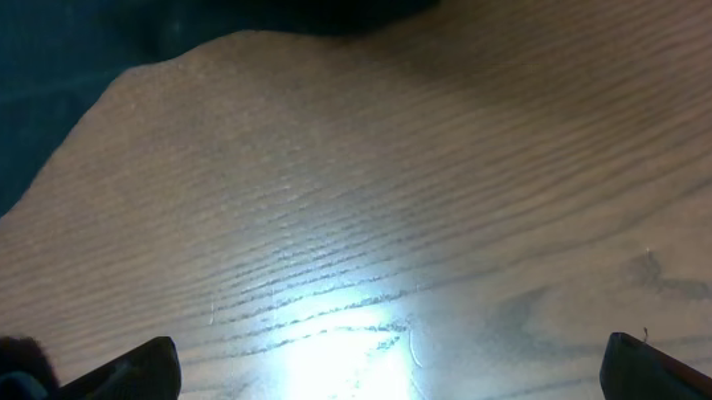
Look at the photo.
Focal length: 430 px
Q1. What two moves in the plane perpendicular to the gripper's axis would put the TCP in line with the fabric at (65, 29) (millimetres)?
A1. To line the gripper up with the fabric at (65, 29) in its own frame, it should move 148 millimetres left and 66 millimetres up.

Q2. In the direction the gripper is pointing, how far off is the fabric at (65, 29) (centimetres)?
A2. The fingertips would come level with the fabric at (65, 29) after a forward move of 13.9 centimetres.

